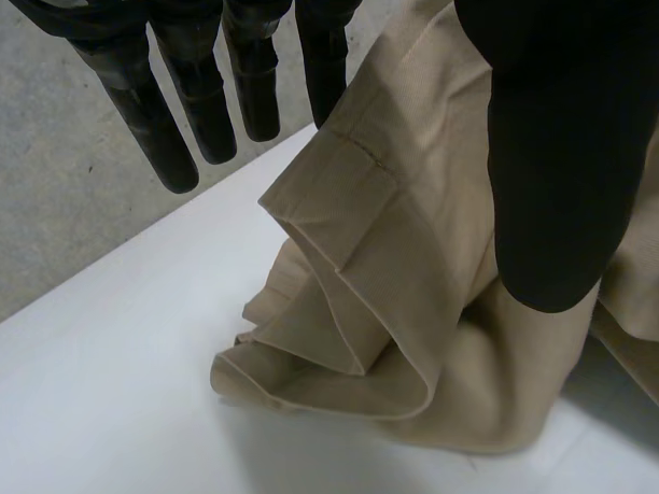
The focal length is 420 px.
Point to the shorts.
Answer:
(383, 316)

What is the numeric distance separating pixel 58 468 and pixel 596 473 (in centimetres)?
31.2

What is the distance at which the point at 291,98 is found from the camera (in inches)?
24.97

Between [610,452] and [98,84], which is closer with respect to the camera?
[610,452]

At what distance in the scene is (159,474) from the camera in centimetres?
23.9

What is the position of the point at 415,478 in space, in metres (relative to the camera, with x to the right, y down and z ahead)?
(0.039, 0.105, 0.188)

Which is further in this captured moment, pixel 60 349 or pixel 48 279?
pixel 48 279

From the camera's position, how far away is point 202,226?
50.2 cm

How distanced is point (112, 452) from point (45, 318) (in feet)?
0.917

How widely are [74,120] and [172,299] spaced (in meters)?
0.276

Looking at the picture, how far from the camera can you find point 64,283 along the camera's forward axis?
0.535 metres

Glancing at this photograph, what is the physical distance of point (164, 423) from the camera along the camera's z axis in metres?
0.269

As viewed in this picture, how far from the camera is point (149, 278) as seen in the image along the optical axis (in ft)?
1.469

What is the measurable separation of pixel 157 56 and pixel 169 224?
20.9cm

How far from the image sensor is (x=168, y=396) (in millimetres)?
288

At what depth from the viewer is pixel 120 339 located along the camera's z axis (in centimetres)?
37.2

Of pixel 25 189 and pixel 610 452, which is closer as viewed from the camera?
pixel 610 452

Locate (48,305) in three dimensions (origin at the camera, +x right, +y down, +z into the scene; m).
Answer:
(-0.334, 0.069, 0.498)
